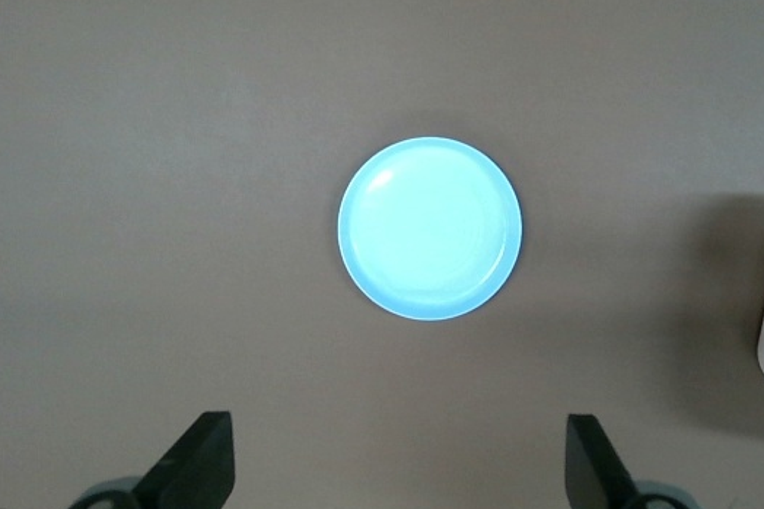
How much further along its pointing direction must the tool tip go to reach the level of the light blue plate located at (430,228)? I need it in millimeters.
Approx. 425mm.
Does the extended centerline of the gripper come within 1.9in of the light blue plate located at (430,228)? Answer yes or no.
Yes.
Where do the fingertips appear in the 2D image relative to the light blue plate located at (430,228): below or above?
Below.
